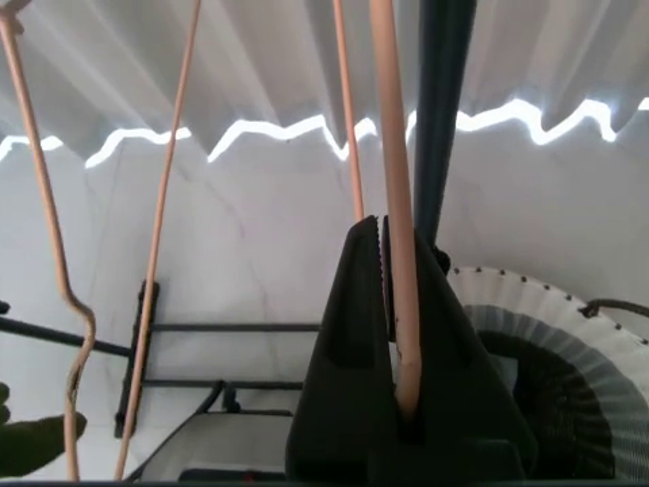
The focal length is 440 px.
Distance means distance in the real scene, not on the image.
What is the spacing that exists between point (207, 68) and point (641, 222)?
1186 millimetres

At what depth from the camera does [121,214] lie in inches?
52.50

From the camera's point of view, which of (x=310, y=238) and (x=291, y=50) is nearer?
(x=291, y=50)

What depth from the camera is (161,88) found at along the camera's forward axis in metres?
1.10

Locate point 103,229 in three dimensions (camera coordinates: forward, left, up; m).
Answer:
(1.325, 0.659, 0.043)

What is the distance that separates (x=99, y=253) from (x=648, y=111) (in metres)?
1.62

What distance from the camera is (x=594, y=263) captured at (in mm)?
1053

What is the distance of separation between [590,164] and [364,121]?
0.63 meters

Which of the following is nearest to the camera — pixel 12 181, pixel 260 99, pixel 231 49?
pixel 231 49

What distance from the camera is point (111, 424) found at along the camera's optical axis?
111.5 cm

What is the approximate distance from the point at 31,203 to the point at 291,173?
83.5cm

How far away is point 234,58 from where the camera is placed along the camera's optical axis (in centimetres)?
106.2

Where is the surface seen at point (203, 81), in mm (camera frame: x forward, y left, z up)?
(1148, 315, 423)

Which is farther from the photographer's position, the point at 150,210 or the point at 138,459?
the point at 150,210

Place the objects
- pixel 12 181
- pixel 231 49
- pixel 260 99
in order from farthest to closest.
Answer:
pixel 12 181 > pixel 260 99 > pixel 231 49

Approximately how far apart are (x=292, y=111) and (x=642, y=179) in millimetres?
972

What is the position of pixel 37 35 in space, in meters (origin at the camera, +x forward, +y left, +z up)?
(1.075, 0.696, 0.504)

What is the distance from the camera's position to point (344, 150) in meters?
1.27

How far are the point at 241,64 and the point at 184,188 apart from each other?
0.43m

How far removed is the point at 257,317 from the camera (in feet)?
3.78

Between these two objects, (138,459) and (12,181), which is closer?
(138,459)

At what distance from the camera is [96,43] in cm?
103.8

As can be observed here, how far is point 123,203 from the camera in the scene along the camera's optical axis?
1344 millimetres
